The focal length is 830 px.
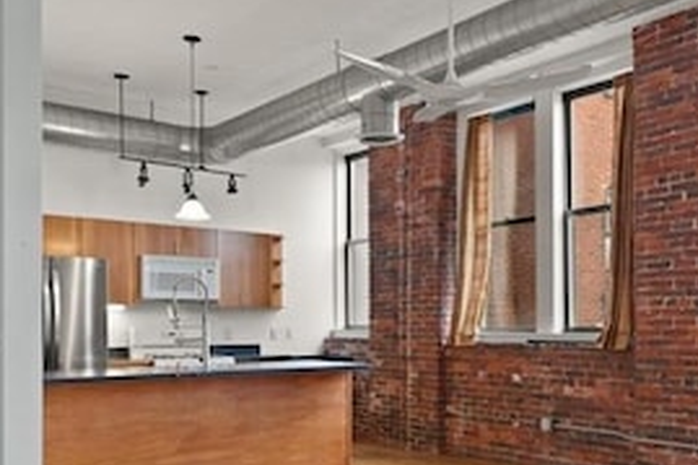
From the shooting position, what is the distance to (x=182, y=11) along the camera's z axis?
6152mm

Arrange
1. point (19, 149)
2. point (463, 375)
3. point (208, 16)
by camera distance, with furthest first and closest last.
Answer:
point (463, 375), point (208, 16), point (19, 149)

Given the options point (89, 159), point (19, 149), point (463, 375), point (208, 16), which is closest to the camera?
point (19, 149)

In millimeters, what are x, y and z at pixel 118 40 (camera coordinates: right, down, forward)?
(-1750, -1440, 6754)

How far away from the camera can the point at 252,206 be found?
9.99 m

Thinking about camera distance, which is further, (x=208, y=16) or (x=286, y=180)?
(x=286, y=180)

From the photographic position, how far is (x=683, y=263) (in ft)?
18.4

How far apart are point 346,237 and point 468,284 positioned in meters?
3.12

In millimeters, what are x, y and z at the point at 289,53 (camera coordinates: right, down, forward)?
(-462, -1423, 7029)

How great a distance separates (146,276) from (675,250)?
5361 mm

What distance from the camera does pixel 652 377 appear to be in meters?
5.72

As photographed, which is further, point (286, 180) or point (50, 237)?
point (286, 180)

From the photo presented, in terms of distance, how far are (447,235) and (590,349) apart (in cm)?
203

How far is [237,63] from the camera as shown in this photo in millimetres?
7272

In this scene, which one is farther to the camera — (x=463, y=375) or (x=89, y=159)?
(x=89, y=159)

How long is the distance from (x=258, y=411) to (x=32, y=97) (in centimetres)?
256

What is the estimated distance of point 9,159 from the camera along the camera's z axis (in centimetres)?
490

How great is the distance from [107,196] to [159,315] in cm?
136

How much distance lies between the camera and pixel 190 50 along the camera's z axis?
6.98 meters

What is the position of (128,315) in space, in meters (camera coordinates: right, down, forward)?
(-2.33, 0.92, 9.03)

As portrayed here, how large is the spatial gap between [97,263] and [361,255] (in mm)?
3288

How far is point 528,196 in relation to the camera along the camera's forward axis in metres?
7.45

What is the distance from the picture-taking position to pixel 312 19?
6.27 m
